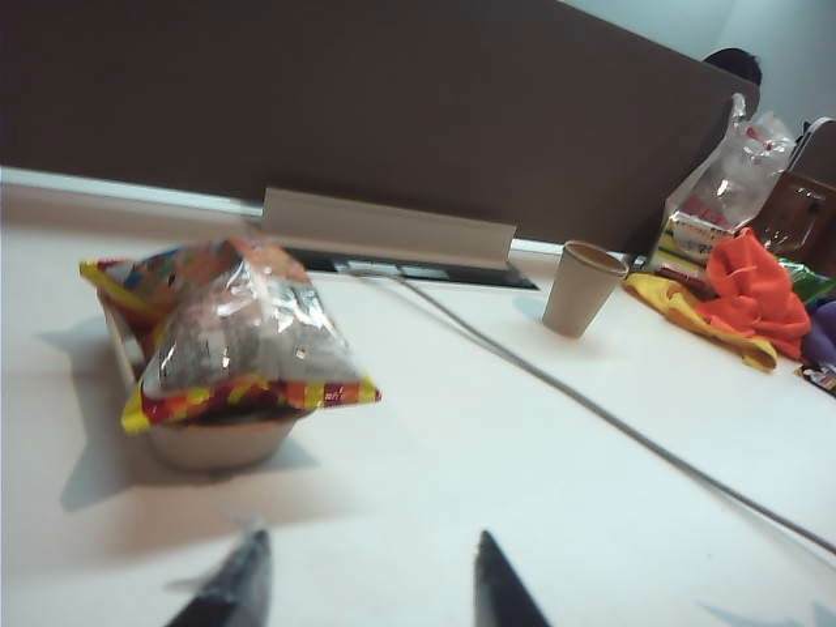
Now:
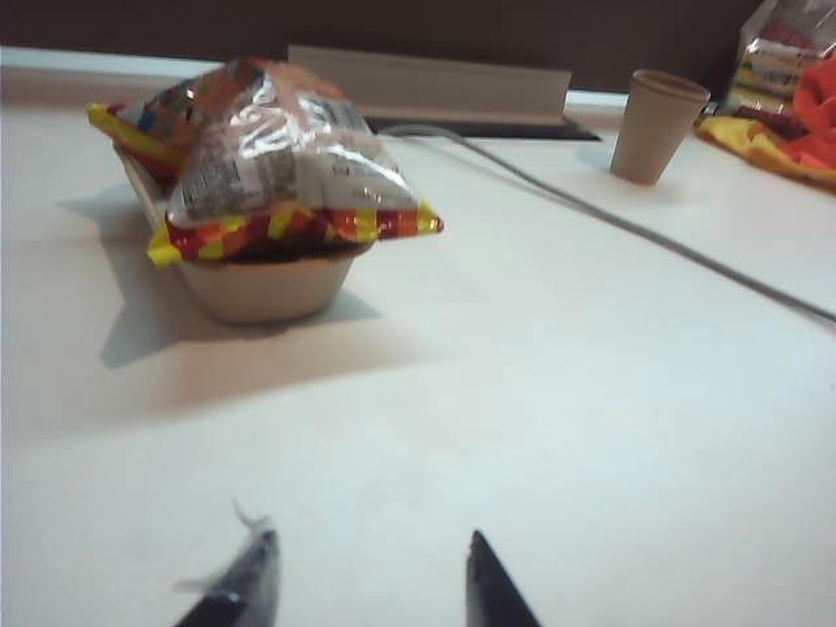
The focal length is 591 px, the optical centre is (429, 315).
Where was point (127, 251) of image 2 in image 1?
[95, 387]
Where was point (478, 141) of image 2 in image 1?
[426, 285]
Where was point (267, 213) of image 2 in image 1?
[229, 385]
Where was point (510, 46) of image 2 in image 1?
[464, 200]
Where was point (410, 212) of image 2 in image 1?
[353, 384]
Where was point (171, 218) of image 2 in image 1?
[146, 390]
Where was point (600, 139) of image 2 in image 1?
[536, 287]
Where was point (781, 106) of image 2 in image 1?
[697, 271]
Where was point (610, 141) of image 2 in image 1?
[545, 291]
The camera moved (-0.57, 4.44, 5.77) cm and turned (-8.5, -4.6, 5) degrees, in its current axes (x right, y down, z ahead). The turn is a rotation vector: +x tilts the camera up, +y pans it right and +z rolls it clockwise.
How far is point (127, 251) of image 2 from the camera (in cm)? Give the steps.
Match in image 1: (95, 387)
Lens distortion: small
With the camera's turn undone = (95, 387) rotated by (8.5, 4.6, -5) degrees = (161, 323)
Shift in y = 323 − 251 = 72 px
Pixels from centre = 323 − 315 = 8 px
Depth = (focal length × move down − pixels from centre × move ahead) / shift = (591 × 4.44 − 8 × 5.77) / 72 = (2624.04 − 46.16) / 72 = 2577.88 / 72 = 35.8 cm
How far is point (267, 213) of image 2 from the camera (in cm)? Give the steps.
Match in image 1: (229, 385)
Lens distortion: small
With the camera's turn undone = (229, 385) rotated by (8.5, 4.6, -5) degrees = (285, 311)
Shift in y = 311 − 213 = 98 px
Pixels from centre = 311 − 315 = -4 px
Depth = (focal length × move down − pixels from centre × move ahead) / shift = (591 × 4.44 − (-4) × 5.77) / 98 = (2624.04 − (-23.08)) / 98 = 2647.12 / 98 = 27.0 cm
